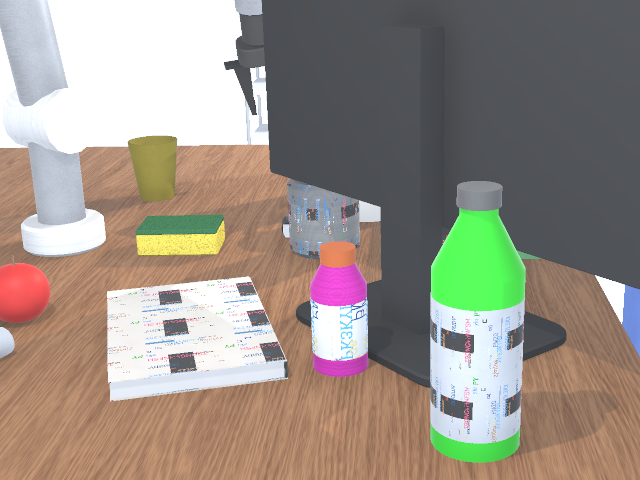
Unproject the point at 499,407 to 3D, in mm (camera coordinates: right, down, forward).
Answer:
(123, 115, 642)

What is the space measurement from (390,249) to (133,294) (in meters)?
0.273

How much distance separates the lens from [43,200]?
44.19 inches

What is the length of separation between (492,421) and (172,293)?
1.336 ft

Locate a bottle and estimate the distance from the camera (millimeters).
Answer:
(339, 312), 770 millimeters

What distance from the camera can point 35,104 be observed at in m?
1.080

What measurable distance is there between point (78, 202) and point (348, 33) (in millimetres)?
437

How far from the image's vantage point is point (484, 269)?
0.614m

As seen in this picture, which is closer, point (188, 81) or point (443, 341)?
point (443, 341)

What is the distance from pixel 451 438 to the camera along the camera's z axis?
65.5 cm

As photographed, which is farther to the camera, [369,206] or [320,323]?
[369,206]

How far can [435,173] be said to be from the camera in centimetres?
80.5

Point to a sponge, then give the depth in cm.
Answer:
(180,235), 110.3 cm

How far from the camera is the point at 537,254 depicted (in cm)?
74.0

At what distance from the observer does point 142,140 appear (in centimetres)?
137.7

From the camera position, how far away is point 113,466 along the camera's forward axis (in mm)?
664

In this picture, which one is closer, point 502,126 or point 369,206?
point 502,126

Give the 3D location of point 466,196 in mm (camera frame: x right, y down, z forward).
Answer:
(97, -29, 616)

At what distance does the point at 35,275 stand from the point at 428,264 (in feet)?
1.260
